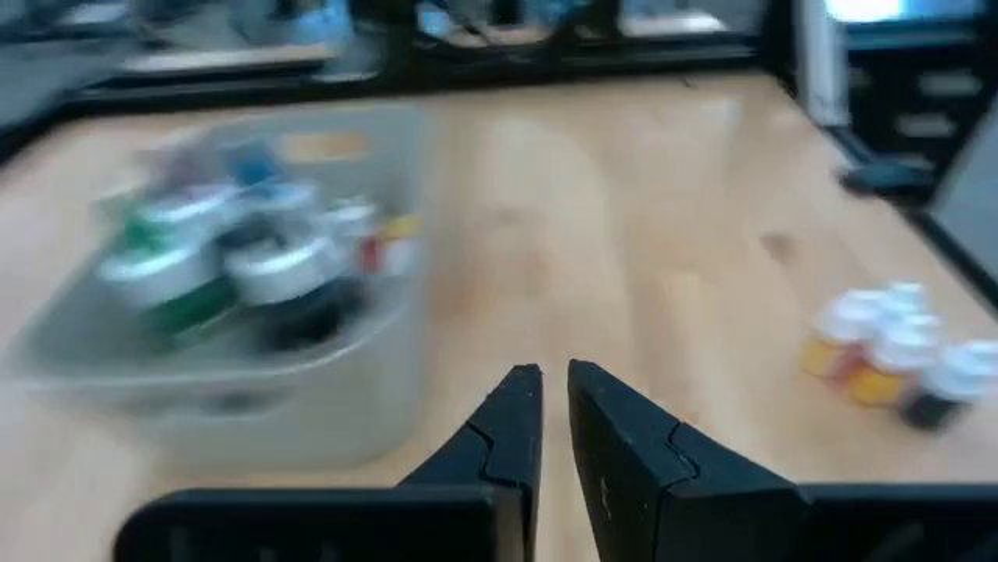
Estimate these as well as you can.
If the gripper moved left, as seen from its wrist camera, would that carry it toward the white cap at (958, 381)? no
From the camera's view, is it false that the white cap at (958, 381) is to the left of the gripper? yes
